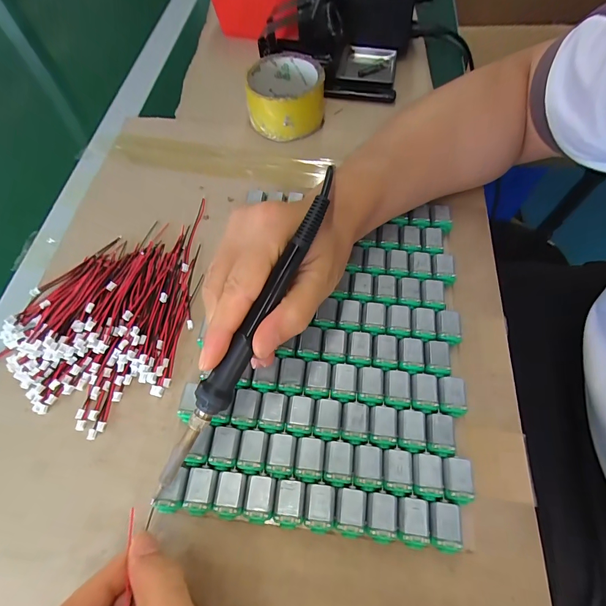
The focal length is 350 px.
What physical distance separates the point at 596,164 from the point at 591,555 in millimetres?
371

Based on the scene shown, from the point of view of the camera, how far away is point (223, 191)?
356 mm

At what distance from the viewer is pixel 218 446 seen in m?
0.234

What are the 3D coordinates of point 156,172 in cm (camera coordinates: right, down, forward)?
(-15.7, -14.0, 37.2)

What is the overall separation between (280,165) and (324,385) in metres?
0.241

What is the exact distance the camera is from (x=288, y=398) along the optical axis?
0.819 feet

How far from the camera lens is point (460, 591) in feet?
0.688

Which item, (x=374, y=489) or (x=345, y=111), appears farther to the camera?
(x=345, y=111)

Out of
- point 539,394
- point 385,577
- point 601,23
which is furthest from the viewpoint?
point 539,394

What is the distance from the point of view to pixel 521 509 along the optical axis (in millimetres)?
228

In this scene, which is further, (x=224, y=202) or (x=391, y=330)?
(x=224, y=202)

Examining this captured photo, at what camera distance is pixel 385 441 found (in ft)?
0.772

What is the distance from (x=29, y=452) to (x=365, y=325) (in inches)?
10.24

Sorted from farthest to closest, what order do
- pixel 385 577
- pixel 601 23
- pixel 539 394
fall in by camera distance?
pixel 539 394 → pixel 601 23 → pixel 385 577

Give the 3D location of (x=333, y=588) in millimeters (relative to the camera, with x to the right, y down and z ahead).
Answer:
(18, 173, 210)

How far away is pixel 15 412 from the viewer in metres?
0.259

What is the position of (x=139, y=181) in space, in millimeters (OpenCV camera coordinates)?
(-171, -127, 363)

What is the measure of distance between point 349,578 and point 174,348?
0.198 metres

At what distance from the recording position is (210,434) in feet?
0.781

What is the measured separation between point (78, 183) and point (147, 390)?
0.786 feet

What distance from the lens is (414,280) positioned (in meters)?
0.290

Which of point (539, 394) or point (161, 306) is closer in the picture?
point (161, 306)

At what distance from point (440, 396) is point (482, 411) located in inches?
1.48
